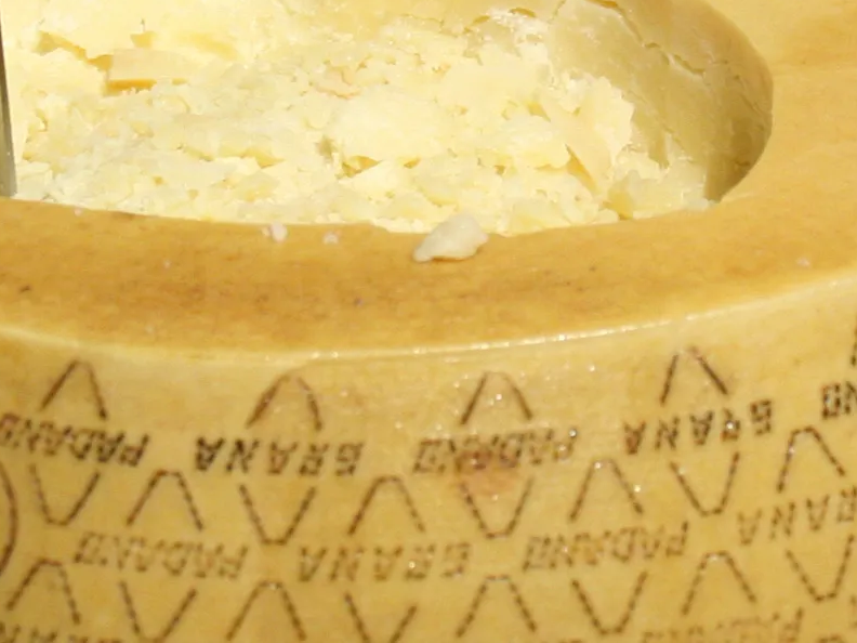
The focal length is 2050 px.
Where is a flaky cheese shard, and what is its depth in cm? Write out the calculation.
Pixel: (147, 66)
Edges: (109, 66), (193, 67)
Size in the image = sqrt((193 - 109)^2 + (67 - 66)^2) = 84 px
Physical size: about 3.3 cm
Distance from the camera = focal length * physical size / size in the image = 2050 * 3.3 / 84 = 80.5 cm
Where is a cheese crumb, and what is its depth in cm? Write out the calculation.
Pixel: (452, 240)
Edges: (414, 254), (482, 230)
Size in the image = sqrt((482 - 414)^2 + (254 - 230)^2) = 72 px
Physical size: about 2.1 cm
Distance from the camera = focal length * physical size / size in the image = 2050 * 2.1 / 72 = 59.8 cm
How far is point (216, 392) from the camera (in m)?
0.573
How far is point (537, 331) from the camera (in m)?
0.580
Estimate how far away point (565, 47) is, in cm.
81.2
